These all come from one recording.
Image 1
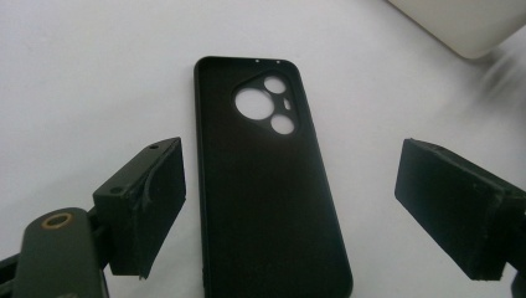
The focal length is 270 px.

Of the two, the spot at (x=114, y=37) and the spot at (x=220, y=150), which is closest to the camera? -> The spot at (x=220, y=150)
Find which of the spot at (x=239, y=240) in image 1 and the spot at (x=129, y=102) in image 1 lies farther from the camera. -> The spot at (x=129, y=102) in image 1
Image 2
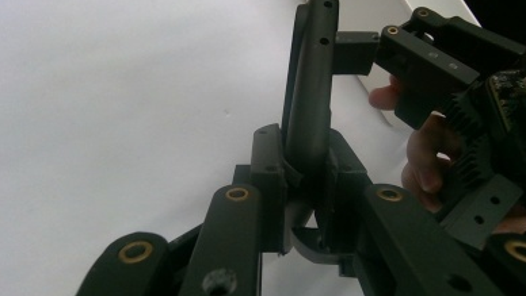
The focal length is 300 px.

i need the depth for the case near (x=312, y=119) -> 93 millimeters
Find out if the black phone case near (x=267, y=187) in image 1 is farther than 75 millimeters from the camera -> Yes
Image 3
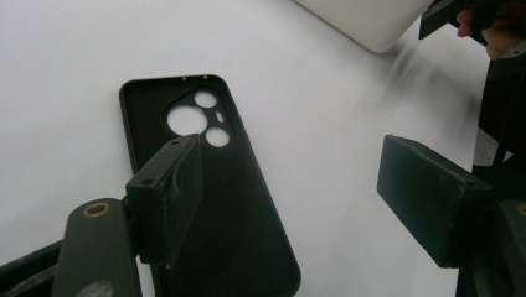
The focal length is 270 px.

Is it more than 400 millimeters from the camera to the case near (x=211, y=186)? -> No
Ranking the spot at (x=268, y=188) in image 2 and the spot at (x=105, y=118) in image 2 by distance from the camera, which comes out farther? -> The spot at (x=105, y=118) in image 2
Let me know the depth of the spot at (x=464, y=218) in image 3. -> 69 millimeters
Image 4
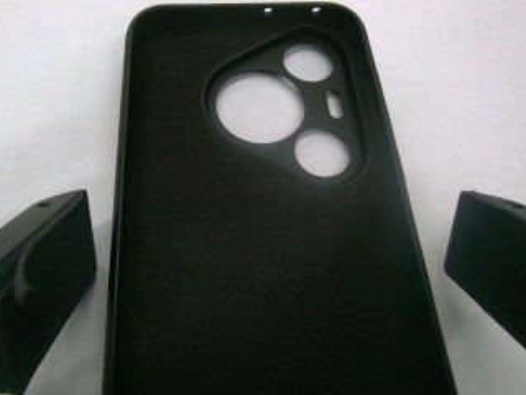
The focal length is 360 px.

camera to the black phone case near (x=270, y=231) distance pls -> 102 millimeters
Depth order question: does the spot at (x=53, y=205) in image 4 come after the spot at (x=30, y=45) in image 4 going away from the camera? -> No
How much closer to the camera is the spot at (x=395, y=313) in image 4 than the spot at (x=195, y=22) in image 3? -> 166 millimeters
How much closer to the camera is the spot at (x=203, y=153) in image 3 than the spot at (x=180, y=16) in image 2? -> 78 millimeters
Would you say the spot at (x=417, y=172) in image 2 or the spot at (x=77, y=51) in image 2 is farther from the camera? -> The spot at (x=77, y=51) in image 2
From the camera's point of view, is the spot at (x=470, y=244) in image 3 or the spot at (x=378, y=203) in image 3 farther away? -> The spot at (x=378, y=203) in image 3
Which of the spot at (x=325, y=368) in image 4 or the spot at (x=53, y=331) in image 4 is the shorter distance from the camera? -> The spot at (x=53, y=331) in image 4
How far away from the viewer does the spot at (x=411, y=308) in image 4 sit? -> 98 millimeters
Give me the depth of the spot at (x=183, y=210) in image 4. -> 101 millimeters
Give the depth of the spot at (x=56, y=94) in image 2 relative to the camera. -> 208 millimeters
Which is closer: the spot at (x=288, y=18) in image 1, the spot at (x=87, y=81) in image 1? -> The spot at (x=87, y=81) in image 1
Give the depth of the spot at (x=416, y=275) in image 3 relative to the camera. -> 192 millimeters
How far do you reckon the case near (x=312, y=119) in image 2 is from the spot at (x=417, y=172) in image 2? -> 106 millimeters
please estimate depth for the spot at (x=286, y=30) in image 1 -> 248 millimeters
